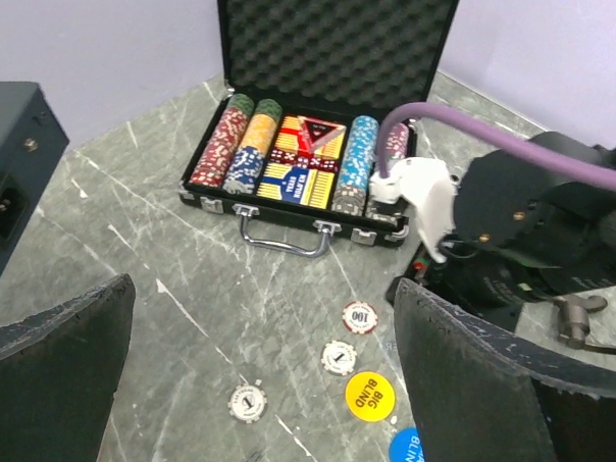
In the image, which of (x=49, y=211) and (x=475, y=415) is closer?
(x=475, y=415)

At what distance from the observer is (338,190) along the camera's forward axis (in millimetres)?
569

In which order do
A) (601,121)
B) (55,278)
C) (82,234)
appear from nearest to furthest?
1. (55,278)
2. (82,234)
3. (601,121)

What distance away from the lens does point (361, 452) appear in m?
0.428

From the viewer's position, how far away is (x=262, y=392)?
0.453m

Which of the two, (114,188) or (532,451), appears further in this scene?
(114,188)

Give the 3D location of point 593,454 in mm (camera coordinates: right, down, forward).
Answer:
(37, 29, 58)

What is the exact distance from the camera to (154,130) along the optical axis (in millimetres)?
673

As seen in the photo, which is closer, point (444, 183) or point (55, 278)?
point (444, 183)

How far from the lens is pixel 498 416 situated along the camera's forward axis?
3.09 inches

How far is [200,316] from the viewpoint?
0.498m

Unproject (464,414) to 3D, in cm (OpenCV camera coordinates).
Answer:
(3.2, 3.8, 9.2)

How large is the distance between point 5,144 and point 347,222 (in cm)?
39.1

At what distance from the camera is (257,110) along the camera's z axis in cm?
64.5

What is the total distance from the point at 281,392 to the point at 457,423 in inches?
15.21

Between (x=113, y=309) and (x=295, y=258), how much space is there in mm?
427

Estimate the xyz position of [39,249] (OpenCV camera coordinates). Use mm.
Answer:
(-341, 23, 536)

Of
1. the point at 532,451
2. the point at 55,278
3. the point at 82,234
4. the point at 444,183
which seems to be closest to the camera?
the point at 532,451

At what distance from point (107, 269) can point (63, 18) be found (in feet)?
1.031

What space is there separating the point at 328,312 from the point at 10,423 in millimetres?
445

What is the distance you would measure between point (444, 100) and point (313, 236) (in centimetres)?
36.2

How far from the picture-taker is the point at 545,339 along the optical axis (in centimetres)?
50.8

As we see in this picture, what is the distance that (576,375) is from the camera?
72 millimetres
